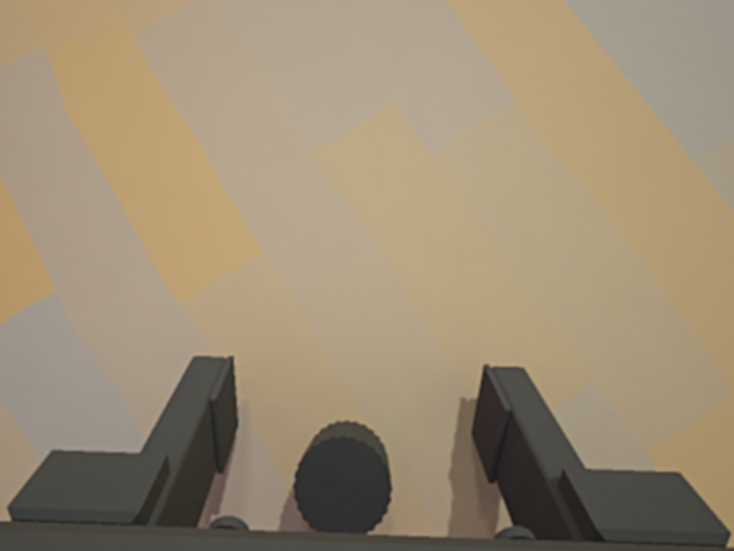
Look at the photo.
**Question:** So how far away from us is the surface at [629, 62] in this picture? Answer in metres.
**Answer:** It's roughly 0.128 m from the lens.

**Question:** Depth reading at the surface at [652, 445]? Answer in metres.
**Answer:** About 0.115 m.

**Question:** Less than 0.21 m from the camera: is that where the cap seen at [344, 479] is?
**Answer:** yes

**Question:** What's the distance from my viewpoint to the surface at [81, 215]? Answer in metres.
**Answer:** The camera is 0.123 m from the surface at [81, 215].

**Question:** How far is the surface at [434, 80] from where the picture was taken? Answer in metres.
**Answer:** Maybe 0.127 m.

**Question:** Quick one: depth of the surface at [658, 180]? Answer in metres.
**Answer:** Its depth is about 0.123 m.

